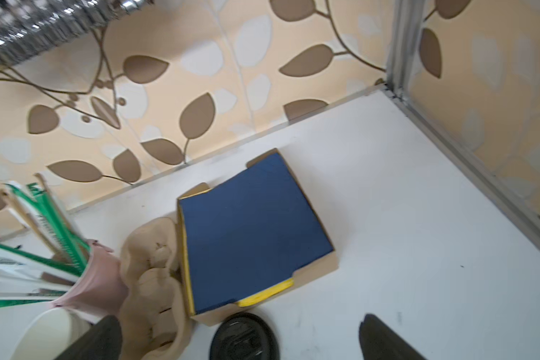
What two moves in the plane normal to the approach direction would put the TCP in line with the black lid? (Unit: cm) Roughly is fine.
Right by 1 cm / down by 21 cm.
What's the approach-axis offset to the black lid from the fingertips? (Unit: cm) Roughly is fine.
12 cm.
